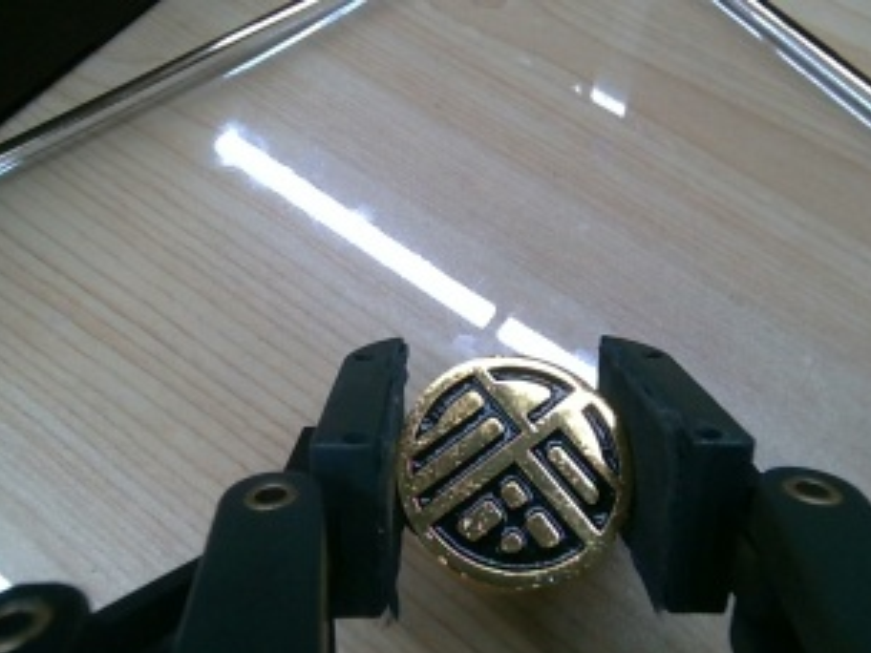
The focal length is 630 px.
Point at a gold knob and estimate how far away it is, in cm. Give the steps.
Position in the image: (514, 465)
Edges: (514, 359), (514, 588)
Apparent size = 588 - 359 = 229 px
Actual size ≈ 3.0 cm
Depth = focal length × actual size / apparent size = 630 × 3.0 / 229 = 8.3 cm
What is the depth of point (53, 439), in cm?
11.9
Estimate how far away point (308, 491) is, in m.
0.067
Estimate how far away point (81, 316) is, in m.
0.129
